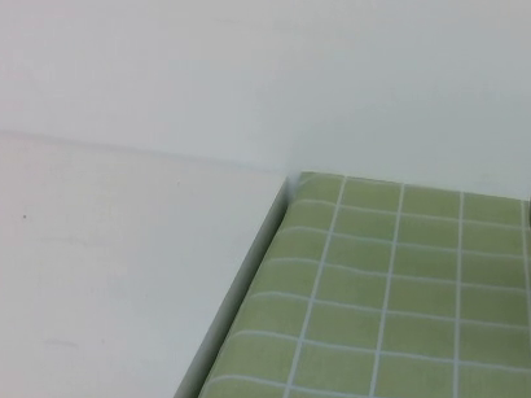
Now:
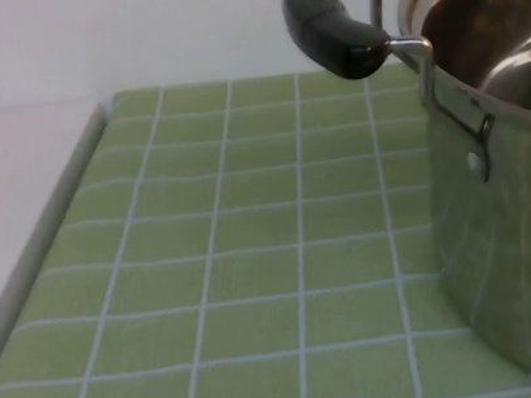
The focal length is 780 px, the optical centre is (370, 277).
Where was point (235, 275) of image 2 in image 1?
[398, 377]
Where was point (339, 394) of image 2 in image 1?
out of view
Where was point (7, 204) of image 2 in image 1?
[209, 257]
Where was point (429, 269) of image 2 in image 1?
out of view
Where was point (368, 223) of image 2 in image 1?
[516, 357]
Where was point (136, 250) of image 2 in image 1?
[317, 331]
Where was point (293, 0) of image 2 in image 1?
out of view
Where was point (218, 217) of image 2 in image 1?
[386, 316]
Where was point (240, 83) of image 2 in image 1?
[411, 188]
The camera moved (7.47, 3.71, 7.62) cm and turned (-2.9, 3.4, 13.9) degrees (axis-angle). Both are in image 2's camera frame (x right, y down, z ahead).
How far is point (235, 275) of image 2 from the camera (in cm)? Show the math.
Match in image 1: (398, 377)
Lens distortion: small
With the camera's turn undone = (398, 377) rotated by (2.9, -3.4, -13.9) degrees = (370, 333)
Disparity in x = 370 - 235 = 135 px
Pixels from centre = 370 - 370 = 0 px
Depth = (focal length × move right - pixels from centre × move ahead) / disparity = (780 × 7.47 - 0 × 7.62) / 135 = (5826.6 - 0) / 135 = 5826.6 / 135 = 43.2 cm
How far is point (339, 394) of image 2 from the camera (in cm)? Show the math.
Match in image 1: out of view, so can't triangulate
Depth by eye ≈ 34.9 cm
